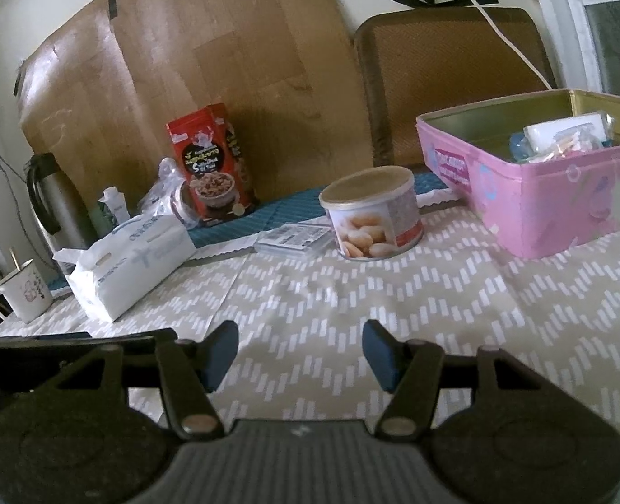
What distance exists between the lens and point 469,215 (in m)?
0.275

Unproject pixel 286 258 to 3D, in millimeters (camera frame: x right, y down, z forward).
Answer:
(-22, 6, 317)

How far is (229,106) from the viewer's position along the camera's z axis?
531mm

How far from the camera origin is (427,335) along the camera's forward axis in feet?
0.573

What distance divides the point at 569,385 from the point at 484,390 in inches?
3.62

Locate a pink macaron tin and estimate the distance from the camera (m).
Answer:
(547, 182), 0.167 m

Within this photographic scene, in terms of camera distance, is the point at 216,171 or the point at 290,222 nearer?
the point at 290,222

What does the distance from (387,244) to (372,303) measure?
60 mm

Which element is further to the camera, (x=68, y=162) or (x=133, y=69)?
(x=68, y=162)

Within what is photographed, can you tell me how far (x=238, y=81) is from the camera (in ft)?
1.666

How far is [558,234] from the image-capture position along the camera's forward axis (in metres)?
0.181

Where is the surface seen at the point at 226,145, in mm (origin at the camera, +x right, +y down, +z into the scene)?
(-124, -158, 470)

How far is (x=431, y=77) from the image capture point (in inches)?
18.18

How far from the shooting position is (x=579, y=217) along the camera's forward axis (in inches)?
6.84

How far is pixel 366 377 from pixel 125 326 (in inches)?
9.63

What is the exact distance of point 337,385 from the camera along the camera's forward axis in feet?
0.546

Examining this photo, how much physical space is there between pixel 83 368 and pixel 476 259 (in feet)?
0.741

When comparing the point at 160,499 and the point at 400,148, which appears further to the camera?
the point at 400,148
